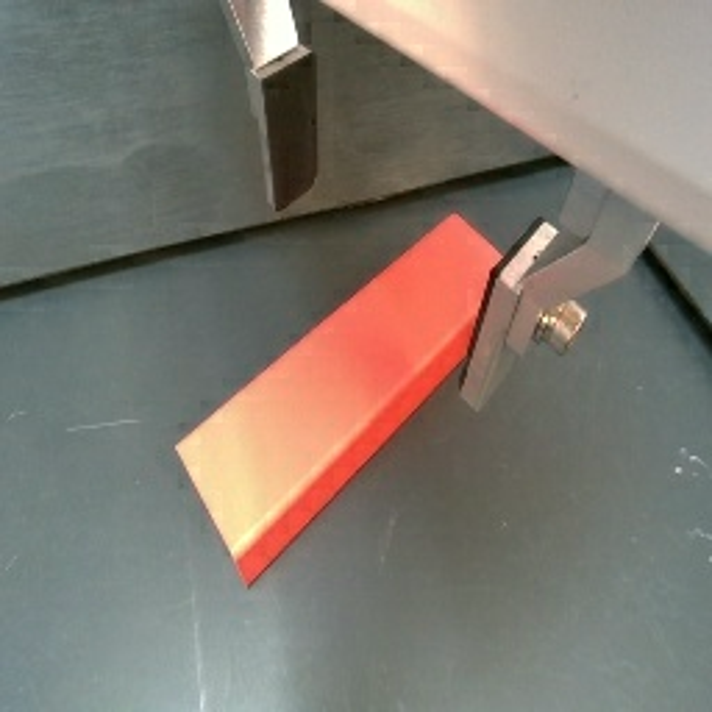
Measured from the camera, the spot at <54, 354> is 0.198 m away.
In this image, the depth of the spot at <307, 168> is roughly 0.171 m.
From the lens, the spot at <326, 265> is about 0.229 m away.
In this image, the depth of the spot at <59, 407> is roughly 0.186 m.
